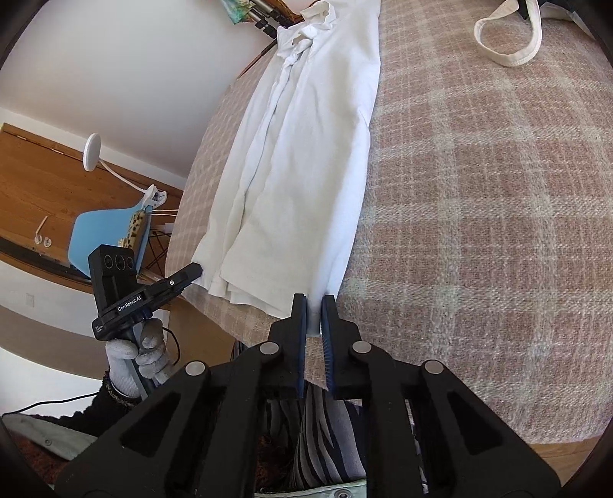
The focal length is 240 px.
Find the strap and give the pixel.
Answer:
(535, 33)

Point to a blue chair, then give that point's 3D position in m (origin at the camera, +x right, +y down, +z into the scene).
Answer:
(107, 233), at (-0.893, -0.035, 0.766)

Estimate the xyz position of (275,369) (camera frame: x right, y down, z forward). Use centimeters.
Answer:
(-1.1, 4.1, 6.8)

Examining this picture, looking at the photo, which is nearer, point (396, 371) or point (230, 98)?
point (396, 371)

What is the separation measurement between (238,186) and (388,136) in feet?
0.554

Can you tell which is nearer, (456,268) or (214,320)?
(456,268)

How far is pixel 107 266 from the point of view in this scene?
0.209 m

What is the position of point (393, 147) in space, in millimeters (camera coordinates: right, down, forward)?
(51, -57, 128)

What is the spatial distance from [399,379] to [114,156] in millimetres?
1879

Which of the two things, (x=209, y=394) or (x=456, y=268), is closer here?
(x=209, y=394)

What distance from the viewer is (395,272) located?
0.362 feet

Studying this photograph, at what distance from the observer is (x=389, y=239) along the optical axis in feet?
0.386

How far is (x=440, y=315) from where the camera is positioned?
8.9 cm

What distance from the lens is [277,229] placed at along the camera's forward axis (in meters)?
0.158

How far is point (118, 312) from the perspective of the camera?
185 mm

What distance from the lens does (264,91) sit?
281mm

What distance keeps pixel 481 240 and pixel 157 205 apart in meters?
0.869

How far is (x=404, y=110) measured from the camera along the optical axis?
127mm
